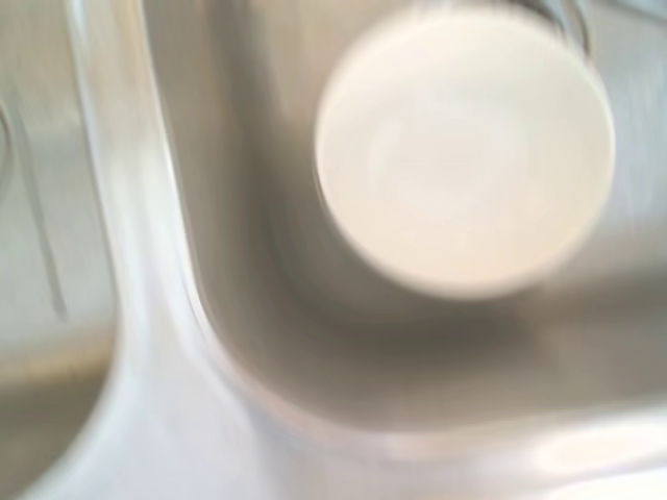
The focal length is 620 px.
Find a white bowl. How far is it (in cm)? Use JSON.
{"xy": [463, 155], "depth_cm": 33.7}
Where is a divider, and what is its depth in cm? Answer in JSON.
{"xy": [145, 313], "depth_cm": 22.5}
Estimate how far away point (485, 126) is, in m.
0.336
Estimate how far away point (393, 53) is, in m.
0.319
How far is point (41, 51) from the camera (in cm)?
43.8
